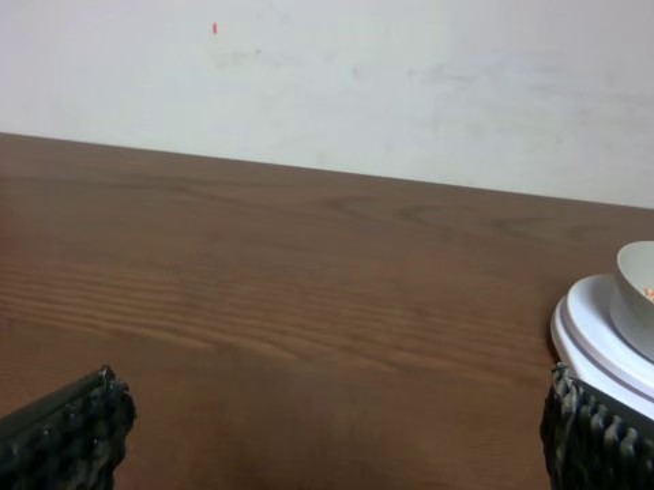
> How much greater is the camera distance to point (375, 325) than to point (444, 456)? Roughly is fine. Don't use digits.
Nine centimetres
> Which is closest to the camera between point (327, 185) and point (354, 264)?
Point (354, 264)
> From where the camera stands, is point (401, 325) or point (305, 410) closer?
Point (305, 410)
